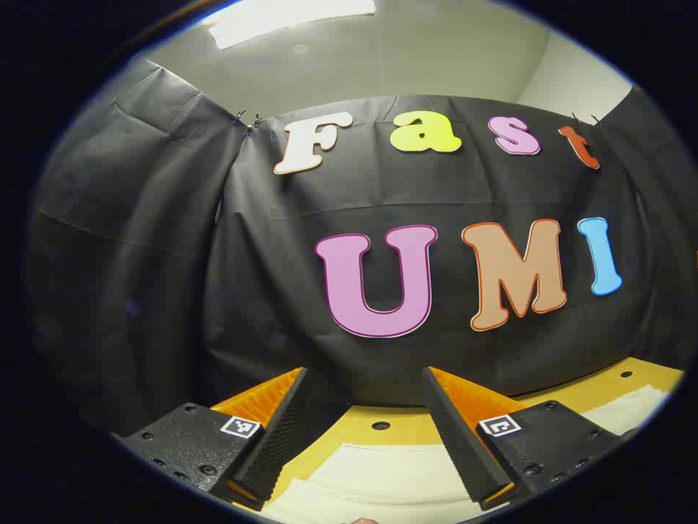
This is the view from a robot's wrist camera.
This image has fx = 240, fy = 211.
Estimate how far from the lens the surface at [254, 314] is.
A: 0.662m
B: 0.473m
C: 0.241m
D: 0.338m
A
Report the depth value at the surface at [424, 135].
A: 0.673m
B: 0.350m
A
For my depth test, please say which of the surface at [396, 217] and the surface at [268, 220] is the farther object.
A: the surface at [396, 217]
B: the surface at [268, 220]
B
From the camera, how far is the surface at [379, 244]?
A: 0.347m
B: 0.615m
B
